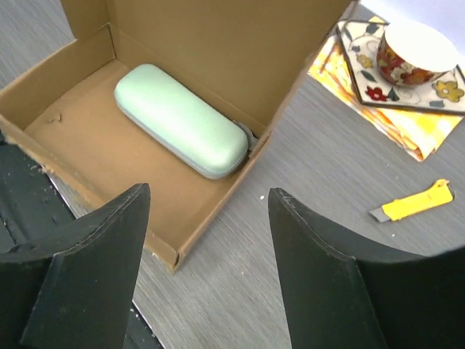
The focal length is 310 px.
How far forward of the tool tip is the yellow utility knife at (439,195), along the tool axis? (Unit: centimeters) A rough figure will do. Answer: 15 cm
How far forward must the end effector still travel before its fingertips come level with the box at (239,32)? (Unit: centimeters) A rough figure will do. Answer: 19 cm
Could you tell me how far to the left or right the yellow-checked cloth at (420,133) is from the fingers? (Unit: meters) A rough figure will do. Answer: 0.31 m right
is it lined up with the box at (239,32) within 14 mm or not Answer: no
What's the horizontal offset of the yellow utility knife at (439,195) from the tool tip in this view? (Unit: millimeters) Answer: 314 mm right
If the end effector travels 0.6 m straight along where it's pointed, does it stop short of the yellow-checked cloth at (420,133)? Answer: no
